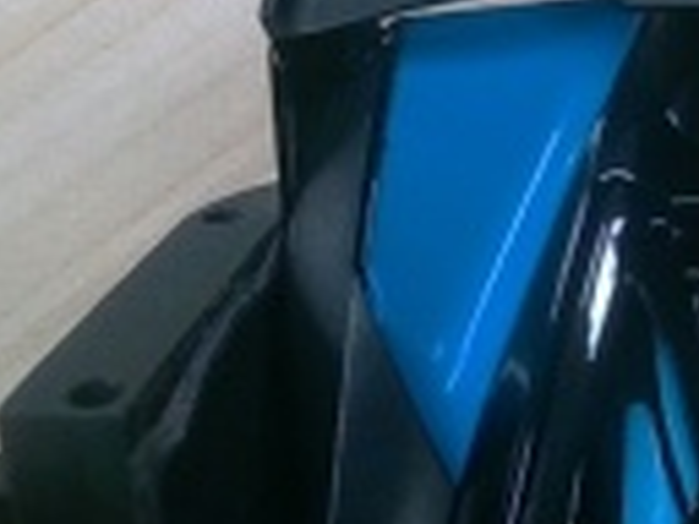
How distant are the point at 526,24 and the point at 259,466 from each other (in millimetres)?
33

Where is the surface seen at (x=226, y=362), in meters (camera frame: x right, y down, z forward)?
(-0.007, 0.006, 0.076)

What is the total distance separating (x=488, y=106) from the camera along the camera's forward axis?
74 millimetres

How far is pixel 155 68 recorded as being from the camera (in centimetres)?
12.7

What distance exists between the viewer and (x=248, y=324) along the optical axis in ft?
0.258

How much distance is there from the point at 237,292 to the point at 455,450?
0.061ft

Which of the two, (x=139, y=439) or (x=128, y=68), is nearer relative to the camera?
(x=139, y=439)

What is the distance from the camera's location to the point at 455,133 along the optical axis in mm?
75

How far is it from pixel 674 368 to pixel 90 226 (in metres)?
0.069

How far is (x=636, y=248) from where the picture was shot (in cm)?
7.1

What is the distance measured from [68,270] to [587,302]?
0.209ft

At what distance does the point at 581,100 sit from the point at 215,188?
55 mm

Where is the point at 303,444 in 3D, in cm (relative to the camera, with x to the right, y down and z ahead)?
(-0.2, 1.1, 7.6)

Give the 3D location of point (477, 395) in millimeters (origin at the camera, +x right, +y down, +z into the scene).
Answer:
(8, 8, 71)

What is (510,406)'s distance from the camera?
0.232 ft

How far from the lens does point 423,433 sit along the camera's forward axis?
0.072 meters

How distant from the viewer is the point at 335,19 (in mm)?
77

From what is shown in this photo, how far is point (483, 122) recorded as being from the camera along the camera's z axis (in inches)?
2.93

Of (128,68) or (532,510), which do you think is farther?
(128,68)
